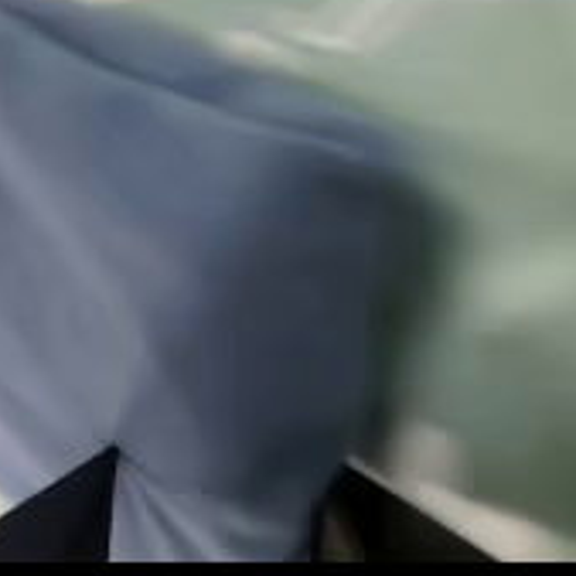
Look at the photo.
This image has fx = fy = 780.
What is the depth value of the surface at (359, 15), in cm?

11.9 centimeters

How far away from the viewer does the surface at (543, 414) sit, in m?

0.130 meters

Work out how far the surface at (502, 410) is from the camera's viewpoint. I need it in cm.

13.5 centimeters

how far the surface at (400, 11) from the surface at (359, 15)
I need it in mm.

7 millimeters

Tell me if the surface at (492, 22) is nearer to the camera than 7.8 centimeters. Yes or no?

No

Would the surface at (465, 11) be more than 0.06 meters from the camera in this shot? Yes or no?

Yes

